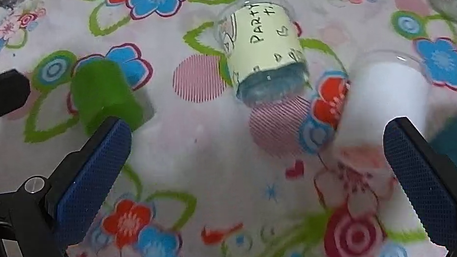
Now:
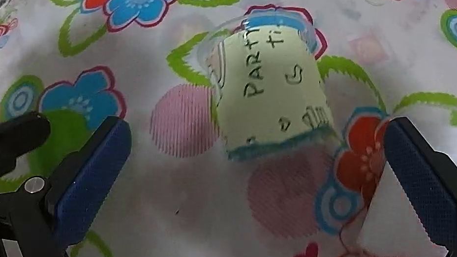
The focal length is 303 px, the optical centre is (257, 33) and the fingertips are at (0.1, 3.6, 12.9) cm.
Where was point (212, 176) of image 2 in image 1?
[222, 115]
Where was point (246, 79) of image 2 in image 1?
[251, 33]
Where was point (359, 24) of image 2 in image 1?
[326, 19]
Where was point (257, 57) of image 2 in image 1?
[258, 20]
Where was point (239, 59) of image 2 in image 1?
[246, 21]
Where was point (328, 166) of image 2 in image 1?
[307, 108]
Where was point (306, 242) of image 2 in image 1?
[294, 160]
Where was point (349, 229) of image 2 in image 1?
[325, 151]
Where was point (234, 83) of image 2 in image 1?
[243, 36]
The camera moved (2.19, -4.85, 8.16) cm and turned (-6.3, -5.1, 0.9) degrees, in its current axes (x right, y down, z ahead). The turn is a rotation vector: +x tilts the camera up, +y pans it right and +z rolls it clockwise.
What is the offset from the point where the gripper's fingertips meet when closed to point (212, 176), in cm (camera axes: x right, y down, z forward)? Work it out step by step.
Match in image 1: (222, 115)
Lens distortion: too large to triangulate
Depth by eye ≈ 17.4 cm
Right of the camera ≈ -2.8 cm
Down from the camera ≈ 9.0 cm
Offset = (right, down, depth) − fingertips = (-2.8, 9.0, 17.4) − (0.1, 3.6, 12.9) = (-2.9, 5.4, 4.5) cm
If I closed now, would that point be between the fingertips? no
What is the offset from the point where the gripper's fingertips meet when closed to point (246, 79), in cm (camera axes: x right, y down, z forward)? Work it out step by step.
Match in image 1: (251, 33)
Lens distortion: small
With the camera's turn undone = (251, 33) rotated by (6.3, 5.1, -0.9) degrees = (278, -1)
Parallax in y = -1 − 79 = -80 px
Pixels from centre = -1 − 33 = -34 px
Depth = (focal length × move down − pixels from centre × move ahead) ÷ parallax = (303 × (-4.85) − (-34) × 8.16) ÷ (-80) = (-1469.55 − (-277.44)) ÷ (-80) = -1192.11 ÷ (-80) = 14.9 cm
Right of the camera = (x − centre x) × depth ÷ focal length = (246 − 257) × 14.9 ÷ 303 = -0.5 cm
Down from the camera = (y − centre y) × depth ÷ focal length = (79 − 33) × 14.9 ÷ 303 = 2.3 cm
Offset = (right, down, depth) − fingertips = (-0.5, 2.3, 14.9) − (0.1, 3.6, 12.9) = (-0.6, -1.3, 2.0) cm
If I closed now, would that point be between the fingertips? no
